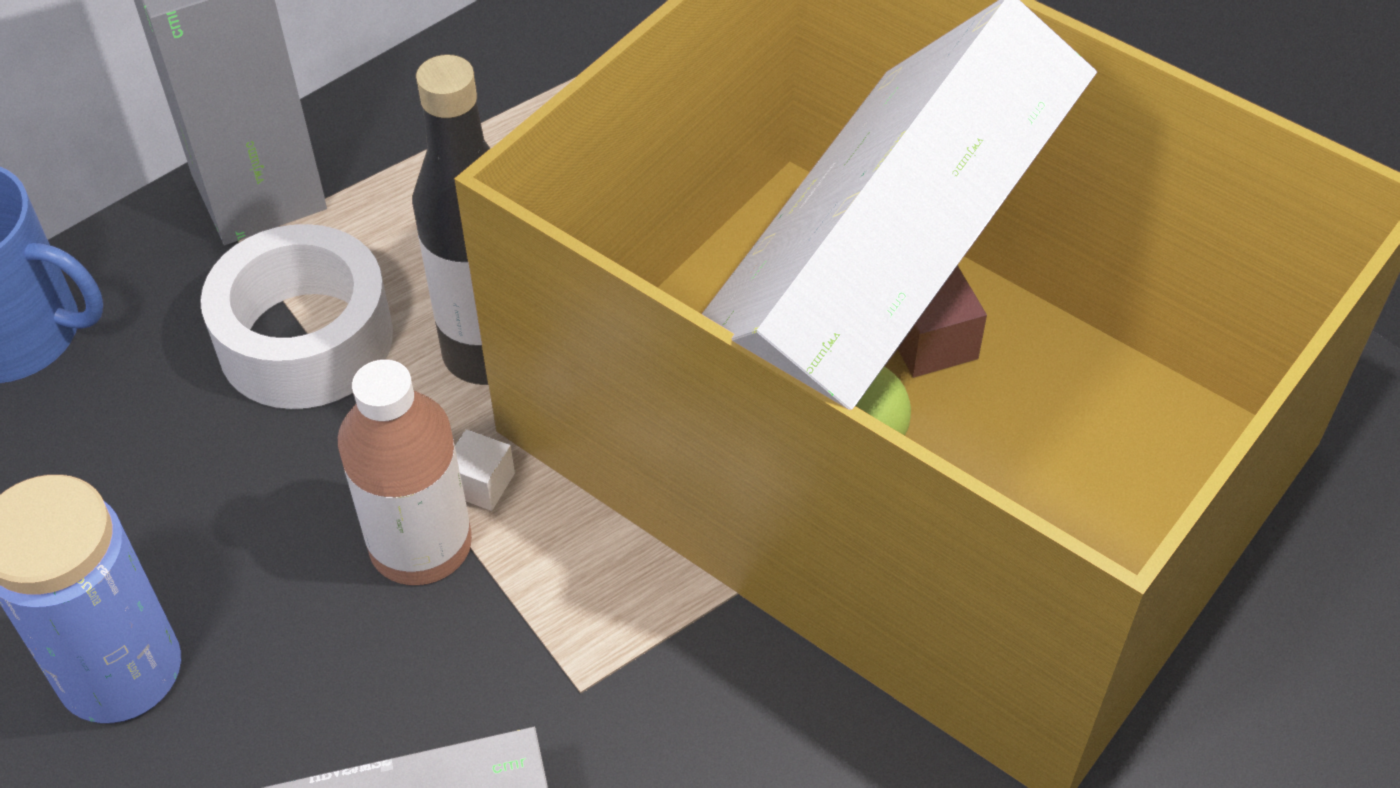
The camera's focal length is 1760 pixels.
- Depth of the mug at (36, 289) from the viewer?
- ~1074 mm
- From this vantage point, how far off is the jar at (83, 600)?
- ~866 mm
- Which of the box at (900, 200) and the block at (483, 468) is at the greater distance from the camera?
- the block
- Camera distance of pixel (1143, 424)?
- ~1076 mm
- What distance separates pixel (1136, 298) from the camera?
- ~1080 mm
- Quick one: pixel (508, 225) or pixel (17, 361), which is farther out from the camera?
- pixel (17, 361)
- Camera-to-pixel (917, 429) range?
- ~1074 mm
